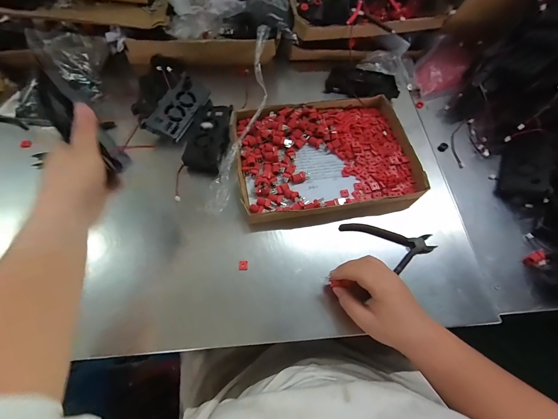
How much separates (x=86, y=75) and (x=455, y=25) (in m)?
0.845

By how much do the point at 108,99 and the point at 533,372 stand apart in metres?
1.702

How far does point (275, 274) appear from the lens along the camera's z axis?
2.027 feet

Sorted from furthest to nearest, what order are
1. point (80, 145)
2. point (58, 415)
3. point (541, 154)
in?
1. point (541, 154)
2. point (80, 145)
3. point (58, 415)

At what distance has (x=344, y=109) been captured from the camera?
0.570 metres

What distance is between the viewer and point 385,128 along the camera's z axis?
545mm

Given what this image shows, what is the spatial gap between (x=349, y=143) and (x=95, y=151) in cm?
40.3

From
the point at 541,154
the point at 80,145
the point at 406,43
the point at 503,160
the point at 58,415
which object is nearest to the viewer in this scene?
the point at 58,415

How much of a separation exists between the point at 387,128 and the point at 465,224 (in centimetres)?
23.0

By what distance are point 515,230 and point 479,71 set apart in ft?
1.078

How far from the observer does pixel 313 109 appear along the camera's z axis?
1.805 ft

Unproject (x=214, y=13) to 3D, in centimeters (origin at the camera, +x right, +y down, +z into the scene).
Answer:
(-12.6, -38.5, 54.7)

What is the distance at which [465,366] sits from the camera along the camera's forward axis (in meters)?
0.324

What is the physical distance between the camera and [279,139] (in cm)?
50.8

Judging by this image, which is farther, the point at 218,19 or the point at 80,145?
the point at 218,19

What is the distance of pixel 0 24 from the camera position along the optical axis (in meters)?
0.566

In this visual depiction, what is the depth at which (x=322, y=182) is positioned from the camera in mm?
496

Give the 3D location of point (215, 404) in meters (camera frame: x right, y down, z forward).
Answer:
(-0.107, 0.328, 0.468)

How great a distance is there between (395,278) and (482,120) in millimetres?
427

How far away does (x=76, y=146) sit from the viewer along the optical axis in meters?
0.300

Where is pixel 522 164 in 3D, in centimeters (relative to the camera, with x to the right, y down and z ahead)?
(44.9, -8.3, 51.3)

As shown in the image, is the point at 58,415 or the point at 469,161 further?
the point at 469,161

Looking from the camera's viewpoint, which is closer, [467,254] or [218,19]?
[467,254]
